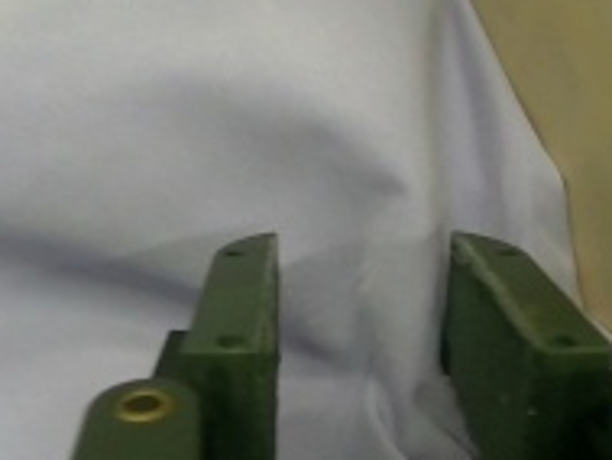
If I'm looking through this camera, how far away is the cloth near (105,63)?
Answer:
11.6 cm
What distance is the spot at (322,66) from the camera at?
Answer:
11.5 cm
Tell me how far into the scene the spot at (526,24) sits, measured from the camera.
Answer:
11.2 cm
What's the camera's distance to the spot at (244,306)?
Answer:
8.1 cm
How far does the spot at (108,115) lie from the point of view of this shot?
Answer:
10.7 cm
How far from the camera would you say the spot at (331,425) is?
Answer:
9.5 cm
